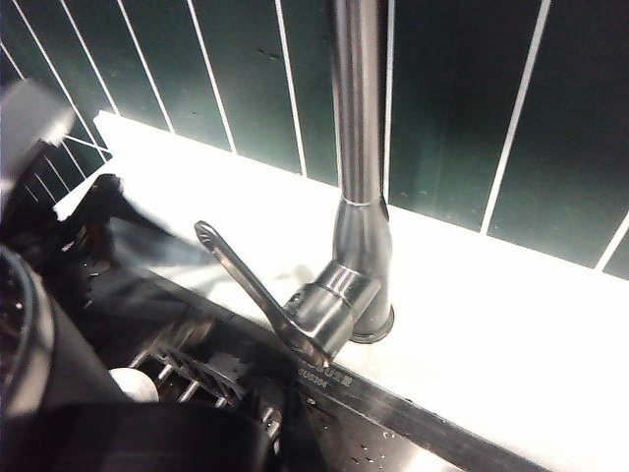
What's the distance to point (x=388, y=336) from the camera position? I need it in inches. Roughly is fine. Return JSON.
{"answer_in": 14}

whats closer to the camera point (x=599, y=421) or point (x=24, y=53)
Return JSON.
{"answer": "point (x=599, y=421)"}

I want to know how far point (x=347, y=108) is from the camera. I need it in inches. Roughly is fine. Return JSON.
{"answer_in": 8}

